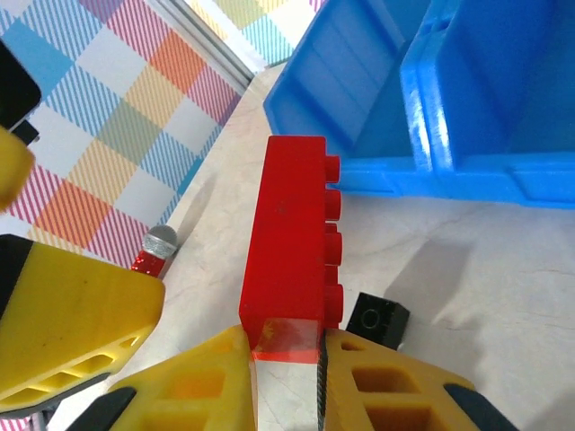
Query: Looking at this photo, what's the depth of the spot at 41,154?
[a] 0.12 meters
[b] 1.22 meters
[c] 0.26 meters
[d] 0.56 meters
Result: [d]
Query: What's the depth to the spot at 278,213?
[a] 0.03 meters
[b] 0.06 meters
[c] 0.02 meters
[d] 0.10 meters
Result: [d]
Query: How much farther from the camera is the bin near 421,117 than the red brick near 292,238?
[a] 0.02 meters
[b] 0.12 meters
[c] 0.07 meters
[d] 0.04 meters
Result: [b]
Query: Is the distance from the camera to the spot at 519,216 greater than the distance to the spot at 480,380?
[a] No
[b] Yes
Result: [b]
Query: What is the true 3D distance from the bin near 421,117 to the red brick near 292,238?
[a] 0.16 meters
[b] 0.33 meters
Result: [a]
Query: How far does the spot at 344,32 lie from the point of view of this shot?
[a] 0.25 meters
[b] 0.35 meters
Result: [b]
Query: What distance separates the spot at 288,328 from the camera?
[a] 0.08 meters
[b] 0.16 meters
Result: [a]
